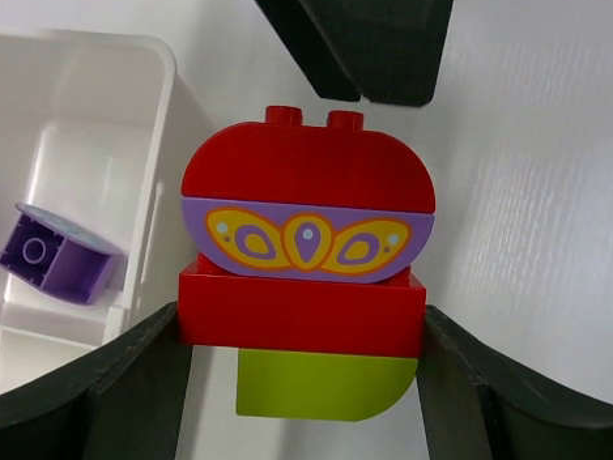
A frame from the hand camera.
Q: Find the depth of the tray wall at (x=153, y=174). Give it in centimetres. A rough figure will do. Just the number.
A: 21
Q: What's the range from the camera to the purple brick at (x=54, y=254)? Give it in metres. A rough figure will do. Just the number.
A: 0.27
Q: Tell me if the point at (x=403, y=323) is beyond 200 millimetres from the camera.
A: no
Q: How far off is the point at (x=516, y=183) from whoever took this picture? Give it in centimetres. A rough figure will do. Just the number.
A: 26
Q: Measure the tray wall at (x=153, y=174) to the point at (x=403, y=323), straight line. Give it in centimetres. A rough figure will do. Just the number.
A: 12
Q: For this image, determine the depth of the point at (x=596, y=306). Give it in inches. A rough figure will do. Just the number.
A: 10
